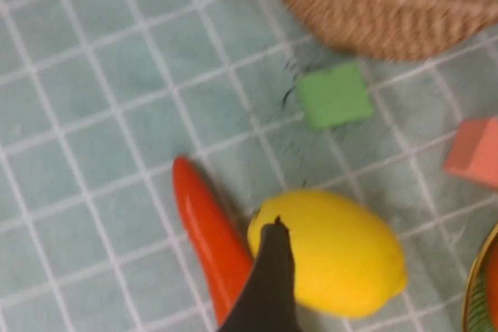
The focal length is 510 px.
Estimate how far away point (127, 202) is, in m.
0.328
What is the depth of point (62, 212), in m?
0.328
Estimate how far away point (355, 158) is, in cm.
32.6
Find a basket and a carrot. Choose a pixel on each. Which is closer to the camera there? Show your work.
Basket: at (389, 5), depth ≈ 23.5 cm
Carrot: at (224, 256), depth ≈ 29.6 cm
Depths: 23.5 < 29.6
Answer: basket
